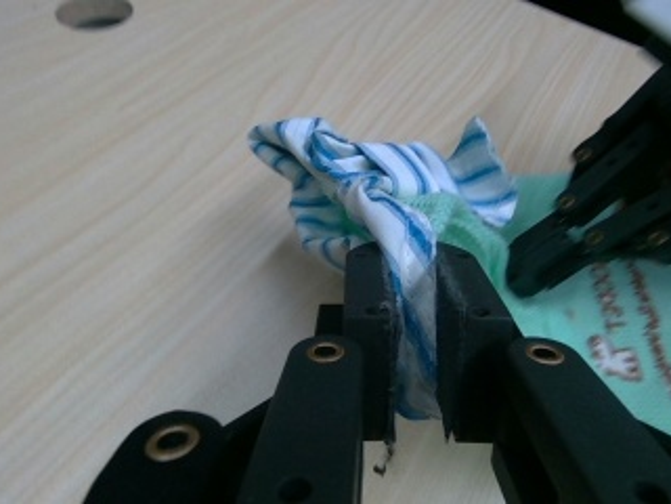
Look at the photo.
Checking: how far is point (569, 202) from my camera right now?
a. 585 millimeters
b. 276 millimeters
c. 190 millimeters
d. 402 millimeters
c
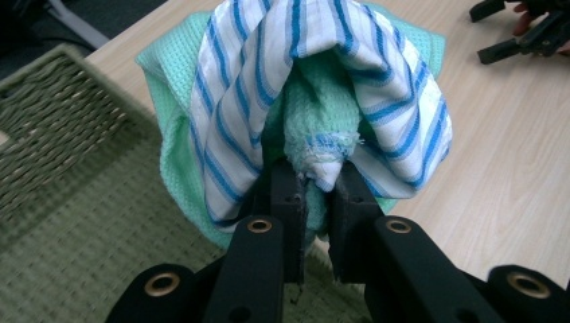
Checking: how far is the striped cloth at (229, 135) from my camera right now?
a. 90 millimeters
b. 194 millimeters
a
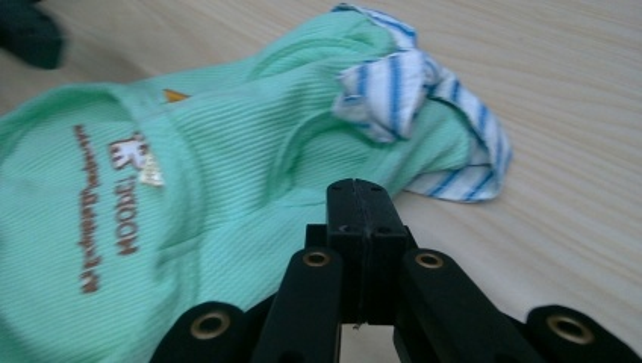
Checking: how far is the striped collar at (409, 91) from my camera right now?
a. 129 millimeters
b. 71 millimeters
a
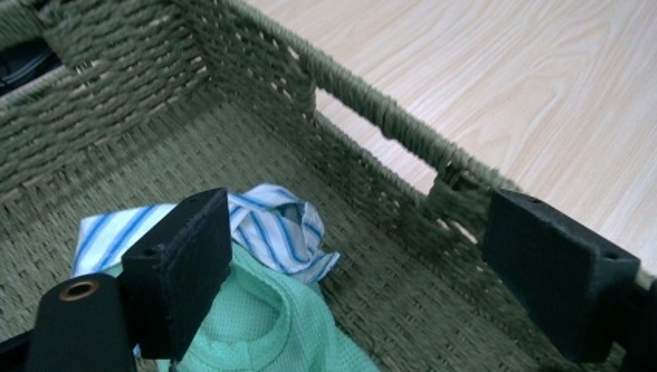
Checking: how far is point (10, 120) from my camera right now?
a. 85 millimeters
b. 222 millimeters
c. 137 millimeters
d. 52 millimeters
b
